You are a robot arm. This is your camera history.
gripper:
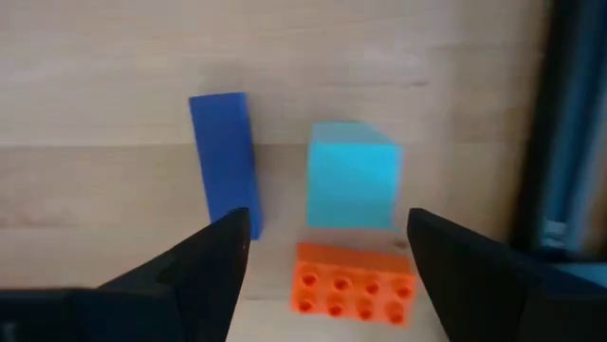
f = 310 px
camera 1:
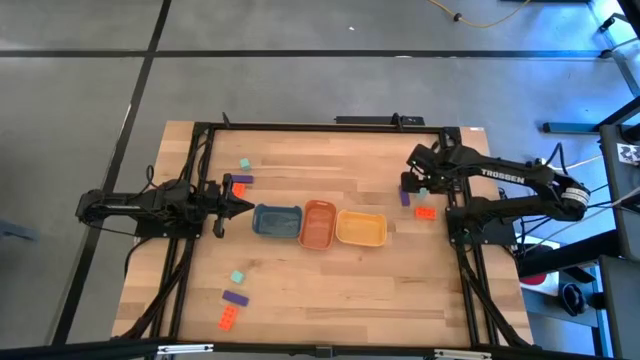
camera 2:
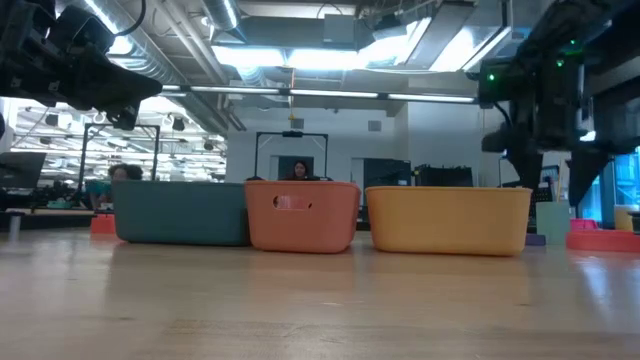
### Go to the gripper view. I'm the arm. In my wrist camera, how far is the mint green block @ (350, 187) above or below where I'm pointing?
13 mm up

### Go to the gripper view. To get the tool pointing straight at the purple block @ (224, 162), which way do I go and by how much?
47 mm to the left; 8 mm up

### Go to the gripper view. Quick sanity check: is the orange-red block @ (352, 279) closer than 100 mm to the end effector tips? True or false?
True

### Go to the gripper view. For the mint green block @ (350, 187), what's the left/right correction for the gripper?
6 mm to the right

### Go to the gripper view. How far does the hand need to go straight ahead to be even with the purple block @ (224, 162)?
37 mm

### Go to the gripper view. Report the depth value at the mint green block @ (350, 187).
104 mm

